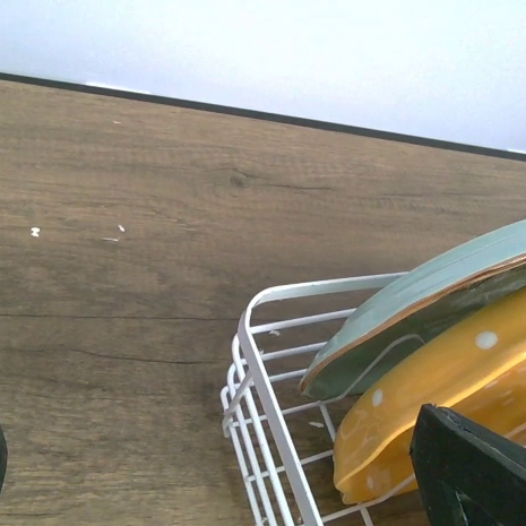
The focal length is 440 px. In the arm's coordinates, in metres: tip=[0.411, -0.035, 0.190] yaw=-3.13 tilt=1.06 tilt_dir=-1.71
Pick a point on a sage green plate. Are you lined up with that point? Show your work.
Sage green plate: pixel (486, 268)
Going straight down, the gripper lands at: (124, 523)
Gap right in the picture: about 0.099 m
Gap up in the picture: about 0.061 m
Picture right, in the arm's axes = (cos(yaw), sin(yaw)) = (cos(-3.13), sin(-3.13)) = (-1.000, -0.012)
Picture up, in the arm's axes = (-sin(yaw), cos(yaw)) = (0.012, -1.000)
Move = gap right * picture right + gap up * picture up = 0.099 * (-1.000, -0.012) + 0.061 * (0.012, -1.000) = (-0.098, -0.062) m
Goal = tip + move = (0.411, -0.035) + (-0.098, -0.062) = (0.313, -0.097) m
Distance to move = sqrt((-0.098)^2 + (-0.062)^2) = 0.116 m
Lined up (within 0.02 m)? 0.116 >= 0.02, so no
